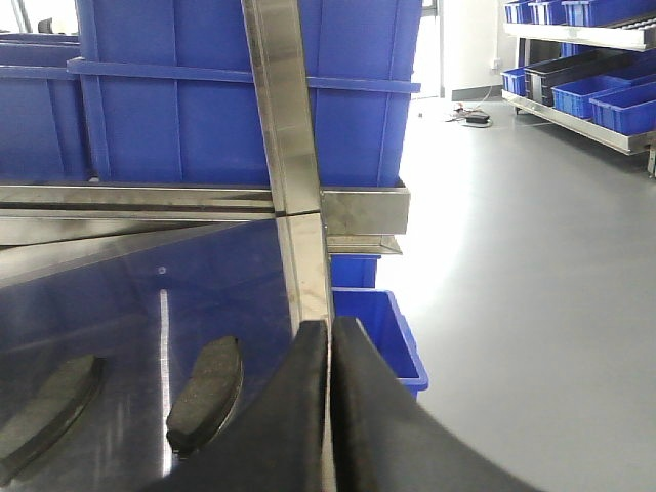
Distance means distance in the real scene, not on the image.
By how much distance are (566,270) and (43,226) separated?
77.75 inches

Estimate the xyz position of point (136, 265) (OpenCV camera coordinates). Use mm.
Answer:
(-219, 40, 575)

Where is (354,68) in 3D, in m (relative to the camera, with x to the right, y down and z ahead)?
(0.032, -0.225, 0.701)

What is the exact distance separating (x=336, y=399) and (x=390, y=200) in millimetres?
647

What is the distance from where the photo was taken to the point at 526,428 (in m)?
1.378

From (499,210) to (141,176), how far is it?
2.299m

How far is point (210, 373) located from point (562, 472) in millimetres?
1192

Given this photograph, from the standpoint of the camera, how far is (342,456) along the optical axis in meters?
0.081

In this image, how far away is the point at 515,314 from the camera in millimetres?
1858

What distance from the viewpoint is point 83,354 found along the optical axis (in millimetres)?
424

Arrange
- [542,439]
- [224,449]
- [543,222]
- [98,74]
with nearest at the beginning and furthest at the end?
[224,449]
[98,74]
[542,439]
[543,222]

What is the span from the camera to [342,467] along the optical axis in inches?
3.13

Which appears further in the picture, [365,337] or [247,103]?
[247,103]

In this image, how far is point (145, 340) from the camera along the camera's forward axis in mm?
436

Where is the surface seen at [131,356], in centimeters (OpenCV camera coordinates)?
(-16.3, 10.3, 41.7)

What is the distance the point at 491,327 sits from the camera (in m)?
1.802

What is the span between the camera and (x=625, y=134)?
305.8 centimetres

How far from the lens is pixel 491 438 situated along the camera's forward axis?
1.362m

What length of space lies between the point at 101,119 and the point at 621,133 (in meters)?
3.174

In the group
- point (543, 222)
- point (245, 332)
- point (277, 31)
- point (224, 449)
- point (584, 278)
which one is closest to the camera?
point (224, 449)

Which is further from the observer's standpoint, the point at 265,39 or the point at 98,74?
the point at 98,74

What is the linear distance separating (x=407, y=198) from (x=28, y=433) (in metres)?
0.541

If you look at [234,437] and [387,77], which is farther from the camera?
[387,77]
